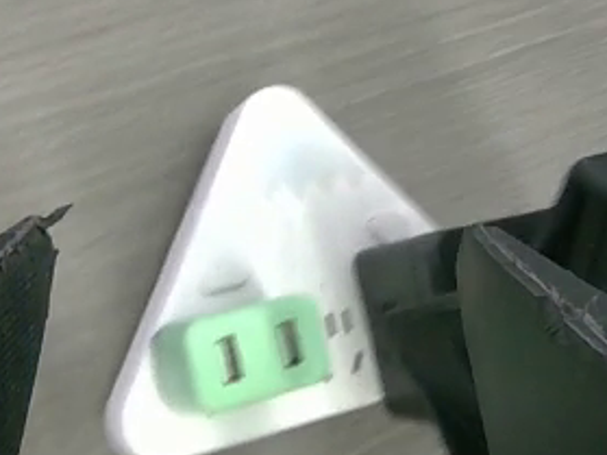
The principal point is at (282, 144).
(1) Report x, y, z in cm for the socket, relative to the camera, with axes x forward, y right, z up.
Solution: (30.0, -0.5, -1.0)
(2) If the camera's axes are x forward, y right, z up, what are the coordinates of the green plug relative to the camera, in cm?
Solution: (25.4, -1.2, -6.4)
